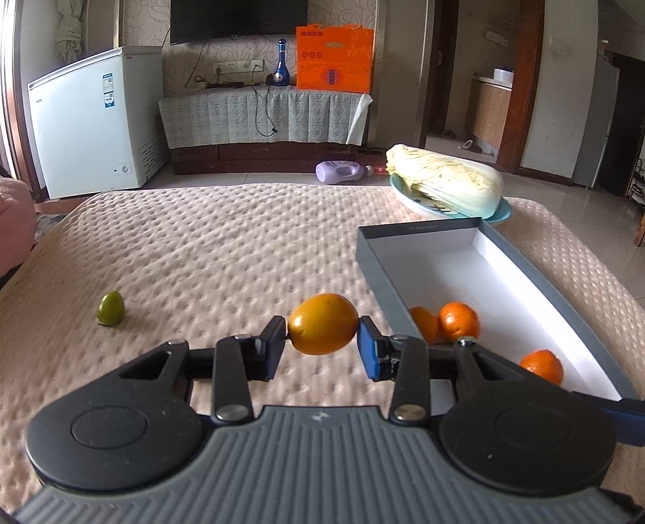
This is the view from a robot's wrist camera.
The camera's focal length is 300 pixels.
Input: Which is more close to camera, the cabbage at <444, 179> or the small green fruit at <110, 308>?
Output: The small green fruit sits closer.
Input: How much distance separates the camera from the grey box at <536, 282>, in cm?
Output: I'd say 26.2 centimetres.
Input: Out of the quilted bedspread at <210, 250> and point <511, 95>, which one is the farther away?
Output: Point <511, 95> is the farther one.
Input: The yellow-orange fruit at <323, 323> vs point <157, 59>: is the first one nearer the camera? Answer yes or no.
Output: Yes.
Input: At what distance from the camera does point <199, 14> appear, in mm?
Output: Around 1375 millimetres.
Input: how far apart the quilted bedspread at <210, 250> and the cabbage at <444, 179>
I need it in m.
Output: Somewhere around 0.338 metres.
